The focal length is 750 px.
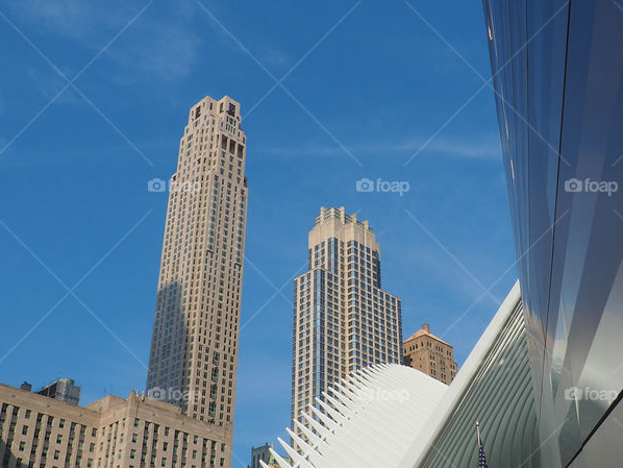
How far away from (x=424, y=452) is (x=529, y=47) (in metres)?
25.6

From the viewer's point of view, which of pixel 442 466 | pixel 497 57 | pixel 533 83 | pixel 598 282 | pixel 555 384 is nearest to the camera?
pixel 598 282

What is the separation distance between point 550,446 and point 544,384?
99cm

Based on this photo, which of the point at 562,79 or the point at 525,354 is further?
the point at 525,354

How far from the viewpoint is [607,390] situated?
4323 mm

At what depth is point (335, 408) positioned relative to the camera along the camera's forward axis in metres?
51.9

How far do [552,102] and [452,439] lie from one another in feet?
92.1

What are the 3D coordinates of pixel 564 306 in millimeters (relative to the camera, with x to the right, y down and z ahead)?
(2207, 637, 6382)

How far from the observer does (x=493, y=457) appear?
30.4 metres

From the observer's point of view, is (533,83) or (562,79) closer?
(562,79)

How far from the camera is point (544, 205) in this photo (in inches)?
270

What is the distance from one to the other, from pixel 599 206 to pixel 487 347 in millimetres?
29304

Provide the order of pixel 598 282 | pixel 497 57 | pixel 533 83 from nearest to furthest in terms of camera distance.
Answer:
pixel 598 282 → pixel 533 83 → pixel 497 57

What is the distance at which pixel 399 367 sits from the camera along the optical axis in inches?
2328

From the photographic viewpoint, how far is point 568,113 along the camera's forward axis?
4643 mm

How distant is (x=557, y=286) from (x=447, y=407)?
2541cm

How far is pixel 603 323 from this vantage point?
4196 mm

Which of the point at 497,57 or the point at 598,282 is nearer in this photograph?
the point at 598,282

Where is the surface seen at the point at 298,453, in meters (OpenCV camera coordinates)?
(-0.72, 12.55, 42.54)

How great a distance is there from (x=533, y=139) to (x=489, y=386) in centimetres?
2658

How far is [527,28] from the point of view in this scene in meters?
6.43

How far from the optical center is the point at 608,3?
320 centimetres

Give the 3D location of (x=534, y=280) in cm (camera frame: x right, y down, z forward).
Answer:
(307, 64, 1007)
